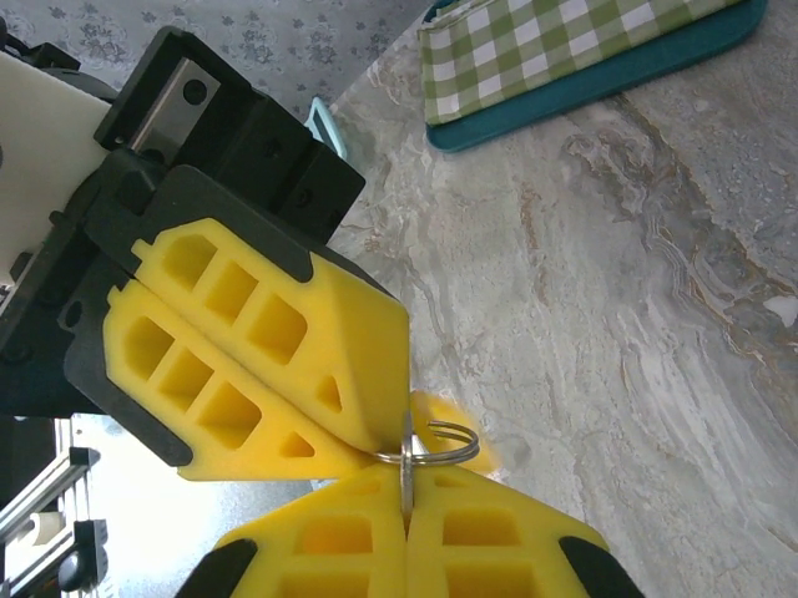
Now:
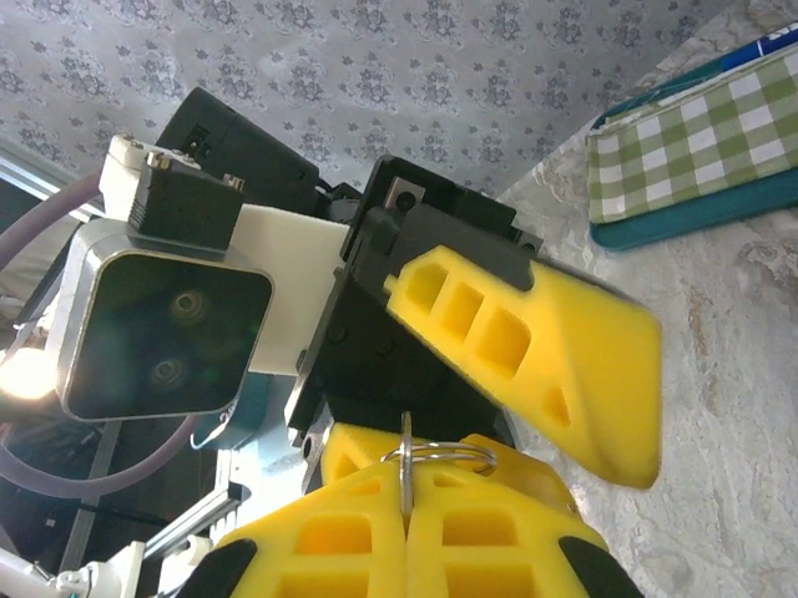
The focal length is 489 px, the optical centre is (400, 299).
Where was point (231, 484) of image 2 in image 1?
[73, 449]
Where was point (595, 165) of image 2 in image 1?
[428, 61]
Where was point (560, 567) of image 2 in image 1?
on the gripper
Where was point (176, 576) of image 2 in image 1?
[22, 561]
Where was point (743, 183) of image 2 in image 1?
[564, 76]
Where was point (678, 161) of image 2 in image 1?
[507, 55]
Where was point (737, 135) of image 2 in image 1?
[558, 26]
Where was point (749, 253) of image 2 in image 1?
[571, 146]
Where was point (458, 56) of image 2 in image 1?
out of view
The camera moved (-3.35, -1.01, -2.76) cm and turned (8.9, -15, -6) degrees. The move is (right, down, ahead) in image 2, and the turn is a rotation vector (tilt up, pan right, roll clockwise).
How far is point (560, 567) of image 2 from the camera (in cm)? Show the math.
In image 1: it moves with the camera, so can't triangulate
Depth ≈ 5.7 cm
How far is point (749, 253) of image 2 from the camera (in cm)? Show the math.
In image 1: (571, 146)
Lens distortion: small
With the camera's turn undone = (571, 146) rotated by (-8.9, 15, 6) degrees = (737, 238)
Disparity in y = 238 − 253 = -15 px
Pixels from centre = 238 − 299 = -61 px
Depth = (focal length × move down − pixels from centre × move ahead) ÷ disparity = (489 × (-1.01) − (-61) × (-2.76)) ÷ (-15) = (-493.89 − 168.36) ÷ (-15) = -662.25 ÷ (-15) = 44.1 cm
